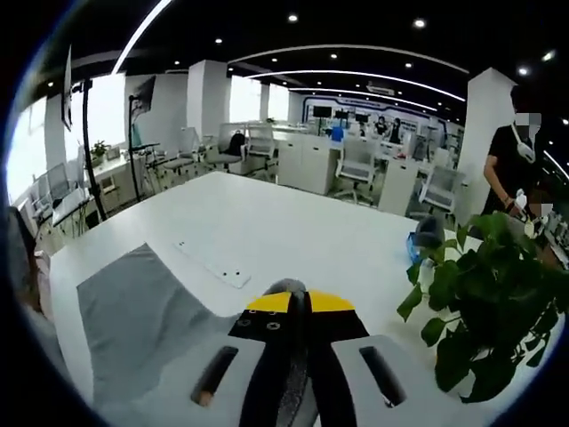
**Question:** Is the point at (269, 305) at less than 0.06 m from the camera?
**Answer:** nope

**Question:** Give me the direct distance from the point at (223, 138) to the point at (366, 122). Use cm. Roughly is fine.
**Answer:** 431 cm

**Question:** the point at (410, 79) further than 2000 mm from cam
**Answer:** yep

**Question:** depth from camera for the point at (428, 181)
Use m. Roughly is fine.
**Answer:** 1.84 m

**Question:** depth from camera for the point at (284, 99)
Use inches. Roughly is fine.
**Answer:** 227 in

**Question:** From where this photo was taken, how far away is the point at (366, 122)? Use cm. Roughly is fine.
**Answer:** 505 cm

